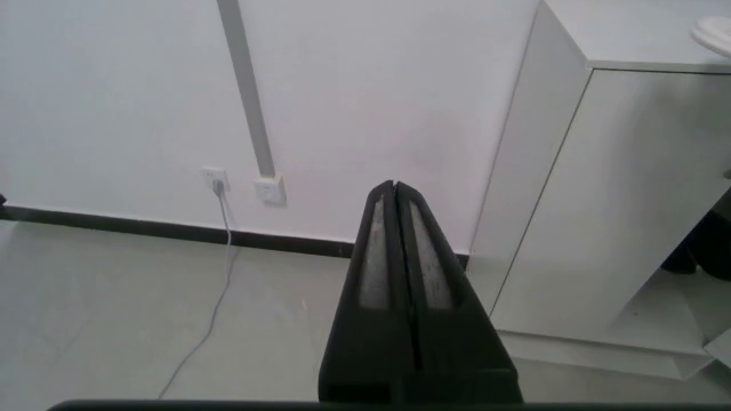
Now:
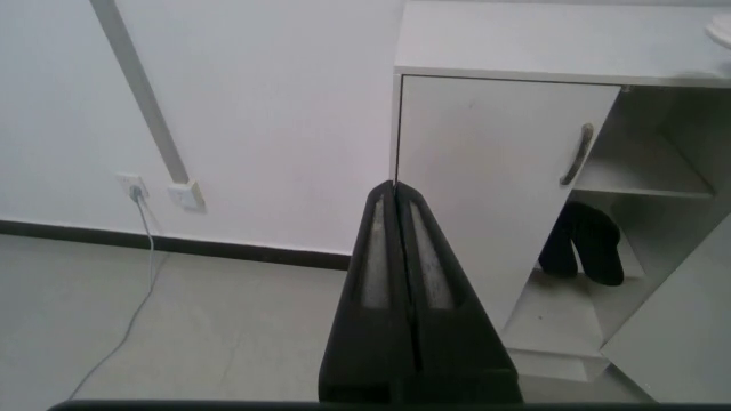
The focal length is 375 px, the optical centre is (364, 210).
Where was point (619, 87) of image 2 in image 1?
out of view
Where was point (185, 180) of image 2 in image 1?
[272, 175]
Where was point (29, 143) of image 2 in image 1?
[118, 137]
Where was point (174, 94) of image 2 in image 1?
[277, 88]
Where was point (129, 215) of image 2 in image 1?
[208, 209]
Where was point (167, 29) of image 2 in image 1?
[284, 22]
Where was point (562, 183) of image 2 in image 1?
[725, 176]
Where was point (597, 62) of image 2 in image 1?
out of view
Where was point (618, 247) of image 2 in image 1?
out of view
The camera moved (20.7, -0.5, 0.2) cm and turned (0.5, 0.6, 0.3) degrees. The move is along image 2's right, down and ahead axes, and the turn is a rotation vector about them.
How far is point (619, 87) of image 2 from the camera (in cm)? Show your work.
Match in image 1: out of view, so can't triangulate
Estimated depth ≈ 39.8 cm
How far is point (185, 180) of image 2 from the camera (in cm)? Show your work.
Match in image 1: (272, 175)
Lens distortion: small
Corrected for the turn = (272, 175) rotated by (-0.5, -0.6, -0.3) degrees = (268, 179)
Disparity in x = 268 − 185 = 83 px
Pixels from centre = 268 − 364 = -96 px
Depth = (focal length × move right − pixels from centre × move ahead) ÷ disparity = (375 × 20.7 − (-96) × 0.2) ÷ 83 = (7762.5 − (-19.2)) ÷ 83 = 7781.7 ÷ 83 = 93.8 cm
